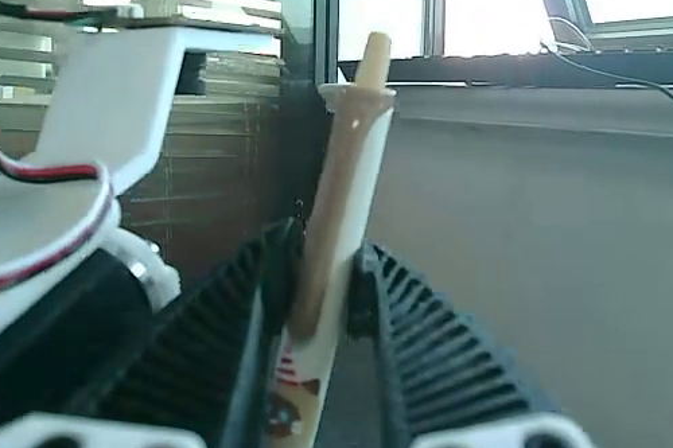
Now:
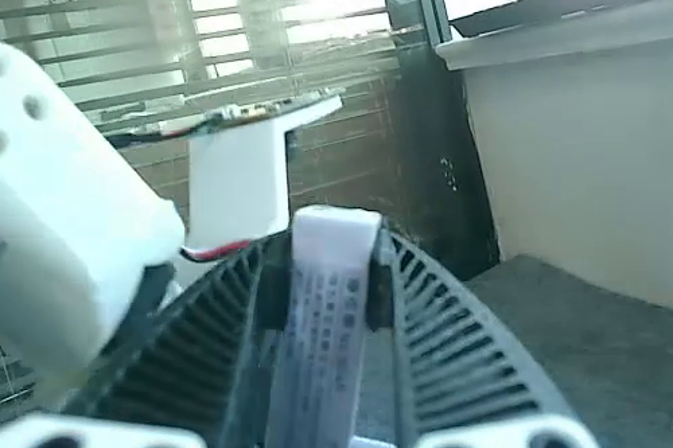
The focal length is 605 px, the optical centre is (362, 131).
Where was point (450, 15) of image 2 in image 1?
[340, 56]
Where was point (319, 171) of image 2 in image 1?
[168, 183]
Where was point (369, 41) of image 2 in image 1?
[255, 63]
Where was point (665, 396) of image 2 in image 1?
out of view
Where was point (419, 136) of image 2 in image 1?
[282, 170]
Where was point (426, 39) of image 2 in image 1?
[311, 76]
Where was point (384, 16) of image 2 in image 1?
[276, 42]
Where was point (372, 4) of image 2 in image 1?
[266, 26]
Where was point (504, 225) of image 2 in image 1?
hidden
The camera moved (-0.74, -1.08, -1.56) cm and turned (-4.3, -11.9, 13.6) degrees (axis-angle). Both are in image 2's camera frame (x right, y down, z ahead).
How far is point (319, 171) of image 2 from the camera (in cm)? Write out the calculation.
In image 1: (168, 183)
Lens distortion: small
Without the rotation = (168, 183) rotated by (4.3, 11.9, -13.6) degrees = (311, 164)
Shift in x = 311 − 319 = -8 px, too small to triangulate
Estimated depth ≈ 66.9 cm
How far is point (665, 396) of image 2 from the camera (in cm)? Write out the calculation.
In image 1: out of view, so can't triangulate
Estimated depth ≈ 42.0 cm
